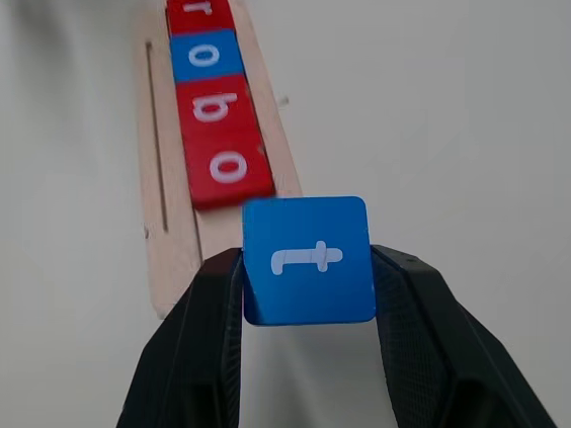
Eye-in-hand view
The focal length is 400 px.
Find how much deeper the spot at (x=206, y=125) is than the spot at (x=183, y=334) in this image. Roughly is fine.
4 inches
What's farther from the viewpoint: the spot at (x=237, y=50) or the spot at (x=436, y=305)?
[A] the spot at (x=436, y=305)
[B] the spot at (x=237, y=50)
B
I'd like to know the distance between the spot at (x=309, y=386) and the spot at (x=206, y=125).
[A] 3 inches
[B] 1 inch
[C] 4 inches
[D] 2 inches
C
What distance separates the spot at (x=309, y=386) from the camera?
[A] 1 inch
[B] 5 inches
[C] 2 inches
[D] 11 inches
B
